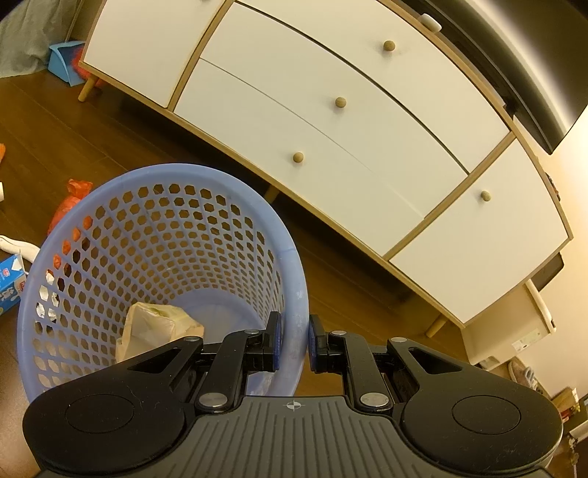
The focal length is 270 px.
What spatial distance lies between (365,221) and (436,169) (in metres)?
0.200

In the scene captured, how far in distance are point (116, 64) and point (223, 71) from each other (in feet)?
1.033

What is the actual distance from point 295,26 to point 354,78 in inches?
6.04

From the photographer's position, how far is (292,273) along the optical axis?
5.27 inches

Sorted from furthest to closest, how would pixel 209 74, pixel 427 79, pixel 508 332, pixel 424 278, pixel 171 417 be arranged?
1. pixel 508 332
2. pixel 424 278
3. pixel 209 74
4. pixel 427 79
5. pixel 171 417

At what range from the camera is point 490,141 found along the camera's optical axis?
42.4cm

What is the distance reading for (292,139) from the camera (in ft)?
1.708

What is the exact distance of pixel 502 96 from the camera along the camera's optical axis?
446 mm

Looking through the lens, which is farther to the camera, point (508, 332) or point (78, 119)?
point (508, 332)

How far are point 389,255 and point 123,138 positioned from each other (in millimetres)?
739

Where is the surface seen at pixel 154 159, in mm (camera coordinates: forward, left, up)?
(579, 338, 231)

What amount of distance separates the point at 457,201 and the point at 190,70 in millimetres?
647

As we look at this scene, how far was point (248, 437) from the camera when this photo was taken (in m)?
0.044

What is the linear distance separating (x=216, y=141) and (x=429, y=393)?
0.603 meters

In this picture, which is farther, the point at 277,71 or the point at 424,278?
the point at 424,278

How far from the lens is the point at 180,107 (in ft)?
1.677

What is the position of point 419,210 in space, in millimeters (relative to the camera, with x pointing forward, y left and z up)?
(557, -281, 96)

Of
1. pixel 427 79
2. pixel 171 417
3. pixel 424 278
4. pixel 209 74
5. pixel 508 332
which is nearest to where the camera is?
pixel 171 417

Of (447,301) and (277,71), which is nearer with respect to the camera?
(277,71)

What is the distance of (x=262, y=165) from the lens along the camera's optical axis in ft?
1.859

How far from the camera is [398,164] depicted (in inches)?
19.97

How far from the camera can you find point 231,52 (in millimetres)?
425

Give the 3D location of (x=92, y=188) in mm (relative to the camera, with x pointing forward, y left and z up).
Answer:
(418, 390, 129)
